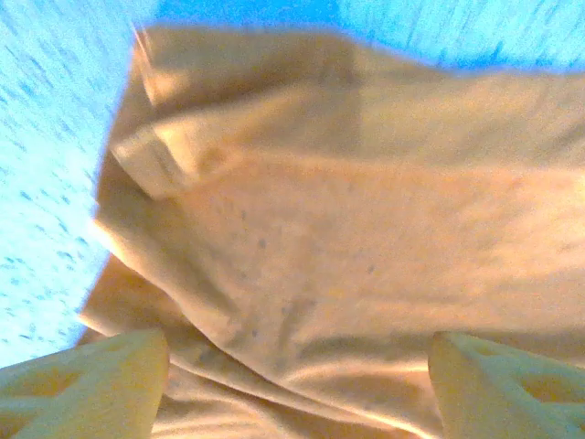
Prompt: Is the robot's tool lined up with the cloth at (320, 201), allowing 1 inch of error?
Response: Yes.

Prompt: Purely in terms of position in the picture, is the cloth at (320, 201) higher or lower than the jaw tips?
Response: Higher.

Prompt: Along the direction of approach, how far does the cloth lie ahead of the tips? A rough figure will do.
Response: 3 inches.

